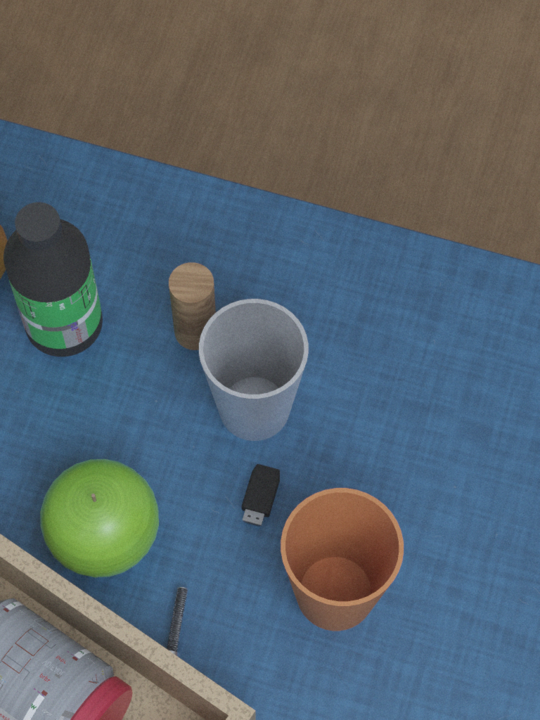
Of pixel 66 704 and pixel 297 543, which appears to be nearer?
pixel 66 704

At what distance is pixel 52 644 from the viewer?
3.415 ft

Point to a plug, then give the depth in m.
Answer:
(260,494), 1.156 m

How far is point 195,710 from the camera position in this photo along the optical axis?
109.0cm

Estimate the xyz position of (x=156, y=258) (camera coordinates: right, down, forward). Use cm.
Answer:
(-8.8, -7.8, 124.4)

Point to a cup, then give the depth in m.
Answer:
[254,365], 1.183 m

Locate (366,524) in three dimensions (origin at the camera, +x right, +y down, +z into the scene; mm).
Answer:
(65, 111, 1082)

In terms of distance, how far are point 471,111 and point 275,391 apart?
1.035 metres

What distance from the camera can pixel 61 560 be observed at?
1.100 m

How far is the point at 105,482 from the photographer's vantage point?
109.1cm

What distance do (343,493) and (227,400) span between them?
108 millimetres

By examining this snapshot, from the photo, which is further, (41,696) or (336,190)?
(336,190)

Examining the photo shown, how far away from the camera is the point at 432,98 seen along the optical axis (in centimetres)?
203.7

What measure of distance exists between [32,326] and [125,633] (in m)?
0.250

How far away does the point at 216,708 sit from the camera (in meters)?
1.031

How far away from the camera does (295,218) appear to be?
1.258 m

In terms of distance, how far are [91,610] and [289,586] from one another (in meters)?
0.156

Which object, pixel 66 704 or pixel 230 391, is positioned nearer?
pixel 66 704

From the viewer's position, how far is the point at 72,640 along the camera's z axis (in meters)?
1.059
